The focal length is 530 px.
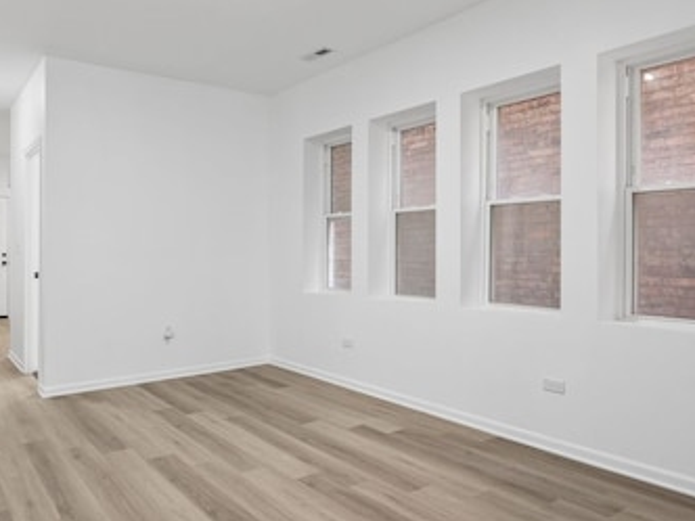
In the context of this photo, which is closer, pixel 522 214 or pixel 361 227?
pixel 522 214

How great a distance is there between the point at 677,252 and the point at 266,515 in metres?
2.52

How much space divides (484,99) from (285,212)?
2.18 meters

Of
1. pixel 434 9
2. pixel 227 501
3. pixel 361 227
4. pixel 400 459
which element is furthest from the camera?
pixel 361 227

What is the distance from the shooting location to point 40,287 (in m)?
3.85

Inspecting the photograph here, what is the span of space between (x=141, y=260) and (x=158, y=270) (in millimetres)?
195

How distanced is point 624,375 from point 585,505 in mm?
749

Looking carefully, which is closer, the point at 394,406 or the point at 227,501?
the point at 227,501

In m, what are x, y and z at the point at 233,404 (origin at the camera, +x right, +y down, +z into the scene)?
(-0.91, 1.11, 3.96)

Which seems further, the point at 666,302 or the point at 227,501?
the point at 666,302

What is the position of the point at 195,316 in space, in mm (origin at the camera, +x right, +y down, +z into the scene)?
(-1500, 549, 4891)

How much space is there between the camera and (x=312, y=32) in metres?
3.97

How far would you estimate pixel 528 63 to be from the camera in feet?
11.6

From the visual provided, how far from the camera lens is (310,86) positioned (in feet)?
16.5

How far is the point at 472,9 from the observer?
12.4 feet

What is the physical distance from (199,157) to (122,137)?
0.80 metres

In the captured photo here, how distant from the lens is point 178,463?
2819mm

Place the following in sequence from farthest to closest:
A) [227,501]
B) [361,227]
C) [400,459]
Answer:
[361,227]
[400,459]
[227,501]

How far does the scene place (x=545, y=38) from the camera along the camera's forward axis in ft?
11.4

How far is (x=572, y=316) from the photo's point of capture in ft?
11.0

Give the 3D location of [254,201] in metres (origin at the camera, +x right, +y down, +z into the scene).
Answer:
(-1.02, -0.61, 5.38)

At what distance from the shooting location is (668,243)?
128 inches

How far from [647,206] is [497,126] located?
1.09 meters
